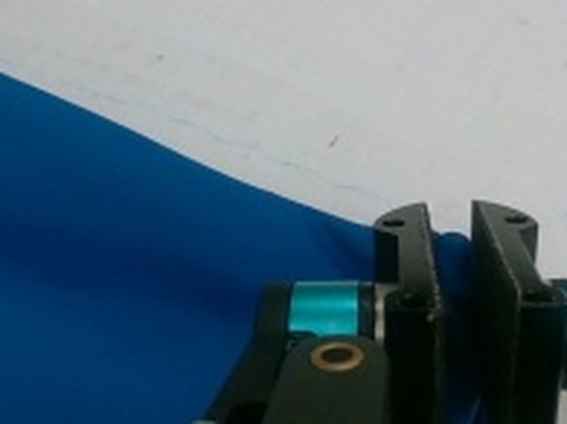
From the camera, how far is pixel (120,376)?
Around 14.3 centimeters
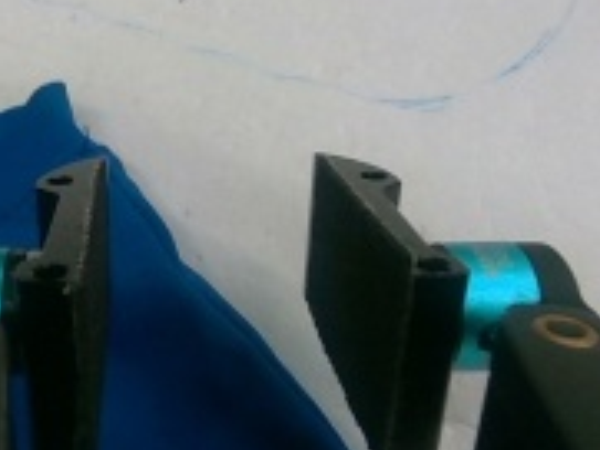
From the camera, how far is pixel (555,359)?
Around 7.2 centimeters
